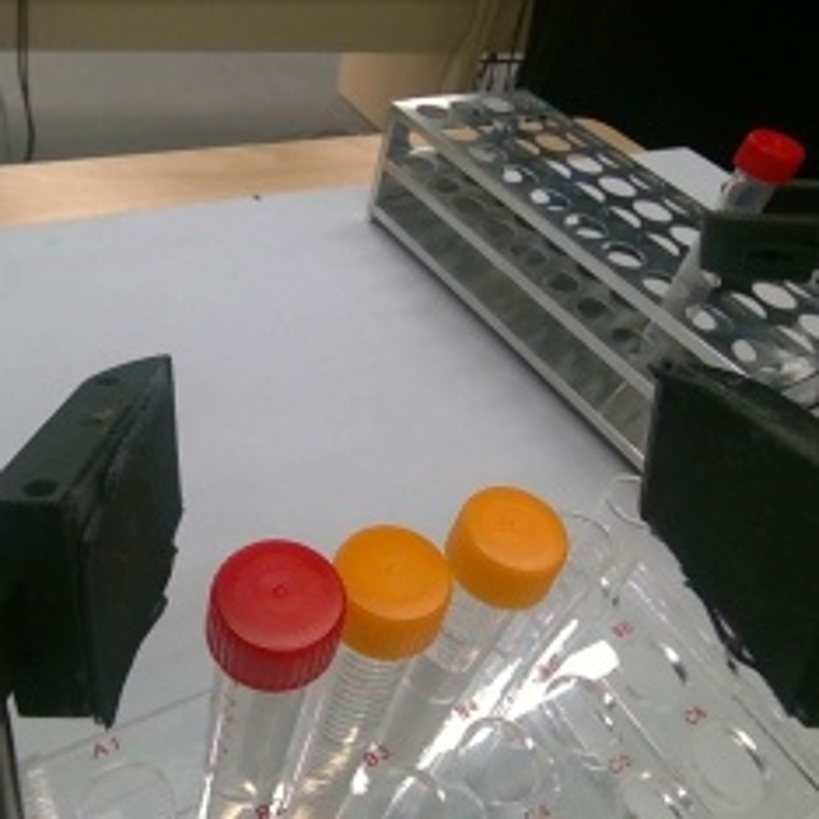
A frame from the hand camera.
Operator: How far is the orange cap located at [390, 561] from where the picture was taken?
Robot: 129 millimetres
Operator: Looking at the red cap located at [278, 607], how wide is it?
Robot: 19 millimetres
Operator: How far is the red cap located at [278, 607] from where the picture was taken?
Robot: 112 millimetres
